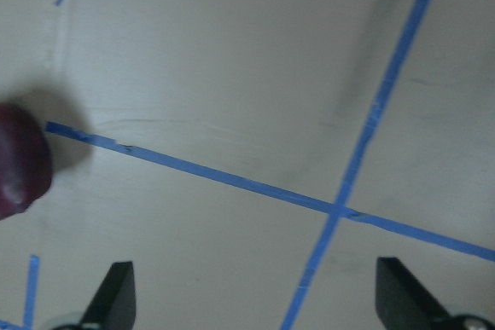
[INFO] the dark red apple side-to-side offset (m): left 0.176
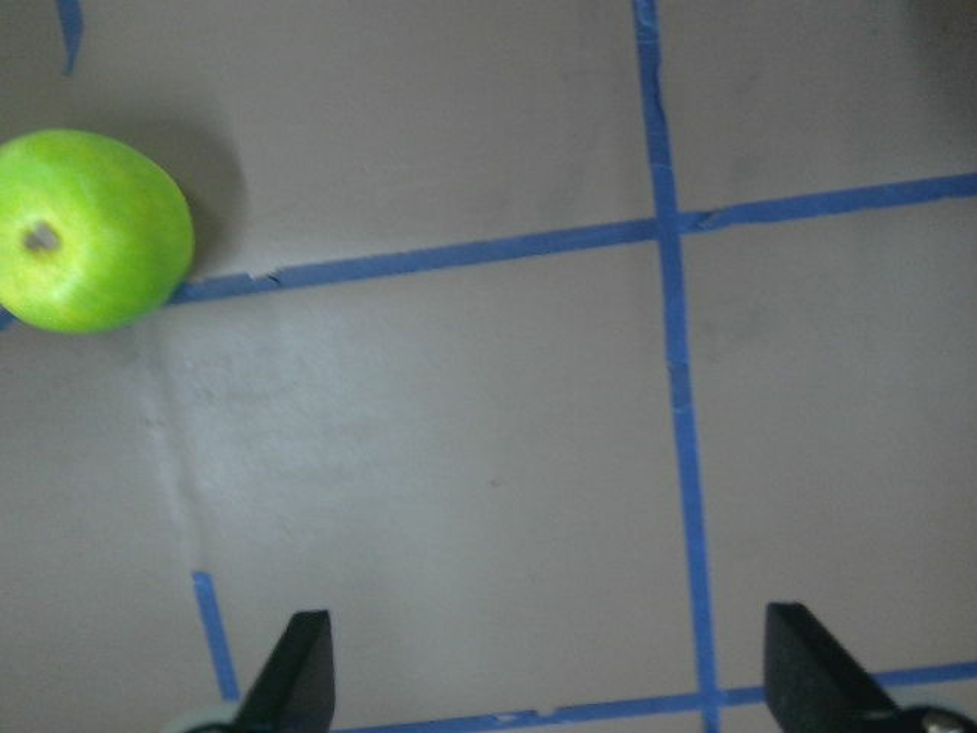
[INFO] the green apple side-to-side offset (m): left 0.161
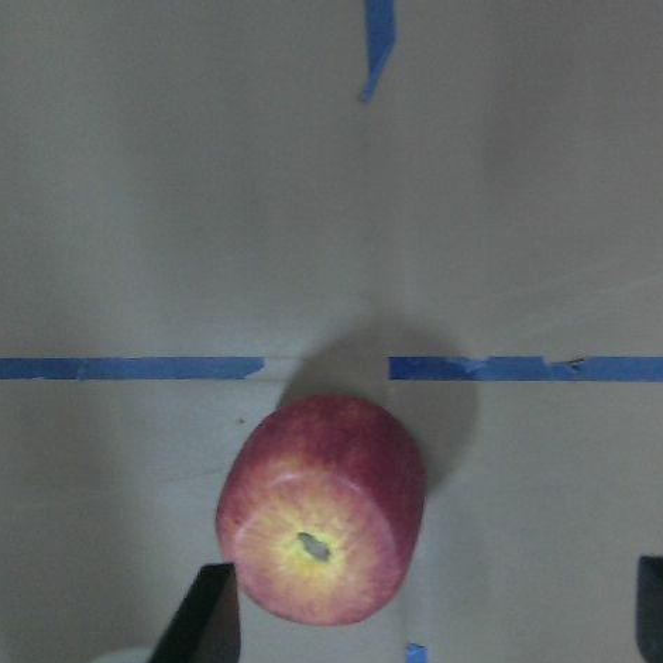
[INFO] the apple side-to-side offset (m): left 0.032
